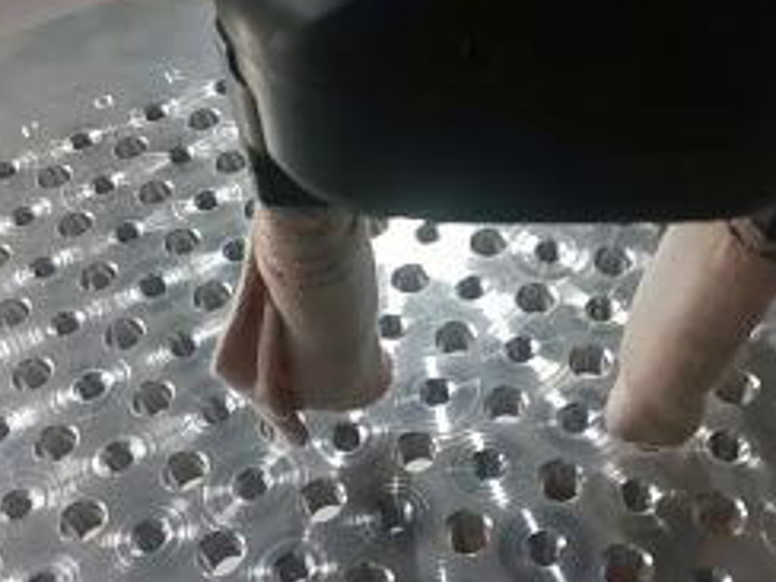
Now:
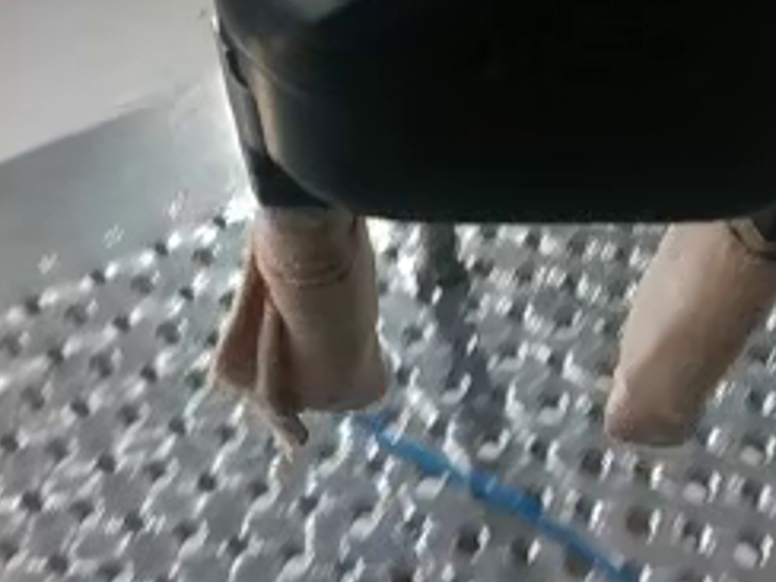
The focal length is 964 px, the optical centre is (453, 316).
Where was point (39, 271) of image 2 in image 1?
[161, 84]
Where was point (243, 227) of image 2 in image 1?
hidden
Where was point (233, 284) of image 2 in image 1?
hidden
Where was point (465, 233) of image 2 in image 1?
hidden
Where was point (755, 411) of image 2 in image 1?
out of view
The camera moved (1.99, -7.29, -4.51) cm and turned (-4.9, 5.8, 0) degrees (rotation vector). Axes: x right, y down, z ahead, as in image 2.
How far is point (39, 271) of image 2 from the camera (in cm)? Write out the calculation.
In image 1: (161, 84)
Lens distortion: small
With the camera's turn undone = (161, 84) rotated by (4.9, -5.8, 0) degrees = (42, -16)
Disparity in y = -16 - 271 = -287 px
Pixels from centre = -16 - 316 = -332 px
Depth = (focal length · move down - pixels from centre · move ahead) / disparity = (964 · (-7.29) - (-332) · (-4.51)) / (-287) = (-7027.56 - 1497.32) / (-287) = -8524.88 / (-287) = 29.7 cm
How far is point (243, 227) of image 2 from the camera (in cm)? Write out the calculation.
In image 1: hidden, so can't triangulate
Depth ≈ 30.7 cm
